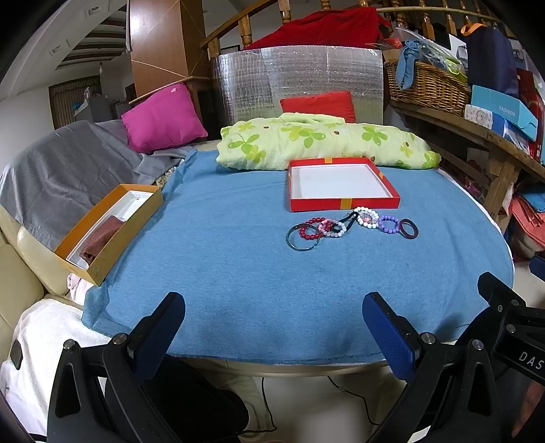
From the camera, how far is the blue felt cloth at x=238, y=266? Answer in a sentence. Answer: Seen from the camera, the blue felt cloth at x=238, y=266 lies at a depth of 367 mm.
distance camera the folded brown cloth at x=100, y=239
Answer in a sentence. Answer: Judging by eye, the folded brown cloth at x=100, y=239 is 397 mm from the camera.
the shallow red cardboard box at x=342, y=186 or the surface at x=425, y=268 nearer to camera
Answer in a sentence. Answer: Comparing the shallow red cardboard box at x=342, y=186 with the surface at x=425, y=268, the nearer to the camera is the surface at x=425, y=268.
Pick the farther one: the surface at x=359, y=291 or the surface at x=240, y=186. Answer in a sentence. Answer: Comparing the surface at x=359, y=291 with the surface at x=240, y=186, the object at greater depth is the surface at x=240, y=186.
